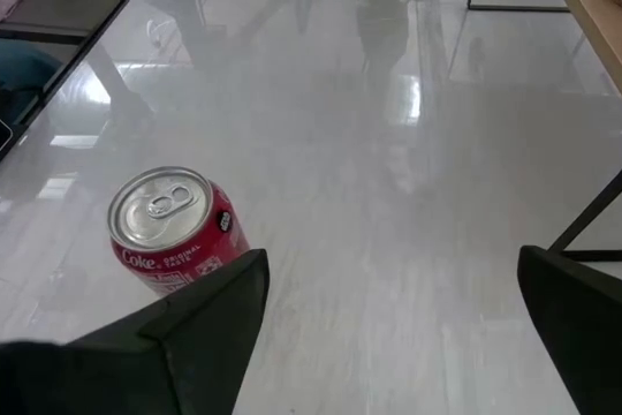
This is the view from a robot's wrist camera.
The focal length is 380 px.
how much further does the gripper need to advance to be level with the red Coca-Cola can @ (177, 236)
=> Estimated 7.7 centimeters.
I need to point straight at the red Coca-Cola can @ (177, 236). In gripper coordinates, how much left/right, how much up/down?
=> You'd move 10.3 centimeters to the left and 2.4 centimeters down.
